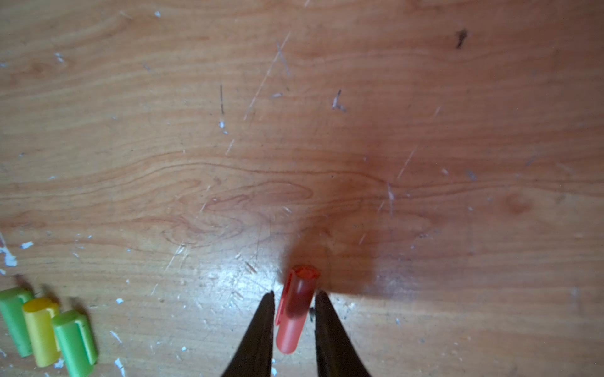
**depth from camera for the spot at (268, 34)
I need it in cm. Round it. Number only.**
9

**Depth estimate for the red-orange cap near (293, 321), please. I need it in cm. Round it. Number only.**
10

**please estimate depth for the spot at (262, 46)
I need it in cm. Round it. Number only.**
9

